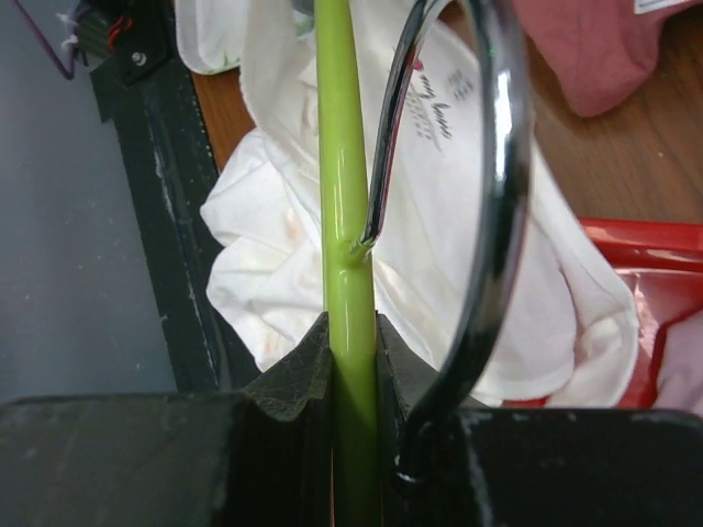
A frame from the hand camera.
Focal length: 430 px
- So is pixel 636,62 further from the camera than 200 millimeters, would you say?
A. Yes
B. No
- A
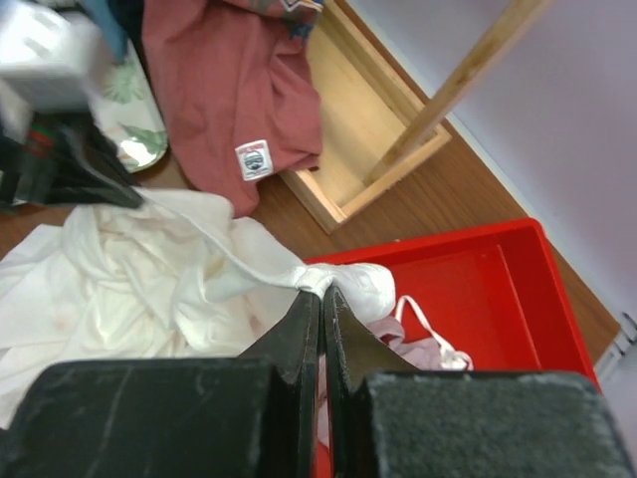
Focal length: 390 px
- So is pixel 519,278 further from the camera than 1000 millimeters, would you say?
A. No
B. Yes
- A
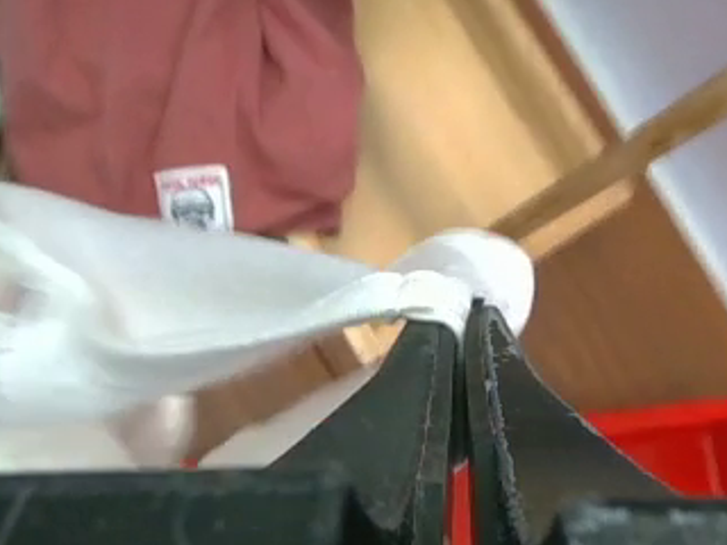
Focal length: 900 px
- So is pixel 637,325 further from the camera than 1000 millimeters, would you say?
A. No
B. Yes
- A
